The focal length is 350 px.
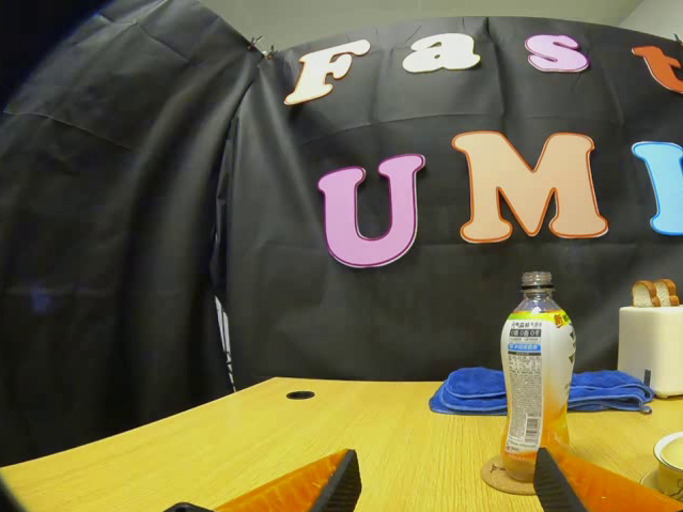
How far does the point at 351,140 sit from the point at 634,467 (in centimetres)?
98.6

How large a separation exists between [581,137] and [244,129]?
36.78 inches

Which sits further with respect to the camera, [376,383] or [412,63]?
[412,63]

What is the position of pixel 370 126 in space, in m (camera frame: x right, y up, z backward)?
(0.057, 0.418, -0.914)

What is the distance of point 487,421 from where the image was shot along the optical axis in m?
0.37

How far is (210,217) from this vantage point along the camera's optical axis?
823 mm

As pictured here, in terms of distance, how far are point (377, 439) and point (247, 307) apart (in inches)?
20.93

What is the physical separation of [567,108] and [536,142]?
195 millimetres

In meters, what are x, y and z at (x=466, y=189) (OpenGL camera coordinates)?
(0.291, 0.189, -0.774)

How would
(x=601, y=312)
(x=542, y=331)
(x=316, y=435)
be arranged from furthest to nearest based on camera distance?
(x=601, y=312) → (x=316, y=435) → (x=542, y=331)

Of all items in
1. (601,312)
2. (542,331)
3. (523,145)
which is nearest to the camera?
(542,331)

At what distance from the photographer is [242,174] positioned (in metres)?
0.87

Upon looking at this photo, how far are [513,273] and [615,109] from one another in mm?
682

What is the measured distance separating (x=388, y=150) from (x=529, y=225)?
0.43 m

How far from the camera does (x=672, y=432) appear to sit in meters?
0.19

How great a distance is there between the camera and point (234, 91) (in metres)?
0.98

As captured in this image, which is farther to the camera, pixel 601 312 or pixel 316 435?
pixel 601 312

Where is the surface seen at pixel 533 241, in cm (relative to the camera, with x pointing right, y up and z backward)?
(43.3, 5.0, -69.2)

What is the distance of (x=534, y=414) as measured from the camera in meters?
0.20

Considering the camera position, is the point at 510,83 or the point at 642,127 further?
the point at 510,83

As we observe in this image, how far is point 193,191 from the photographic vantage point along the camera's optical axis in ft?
2.63

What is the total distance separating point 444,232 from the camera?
2.520ft

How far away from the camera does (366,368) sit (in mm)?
768
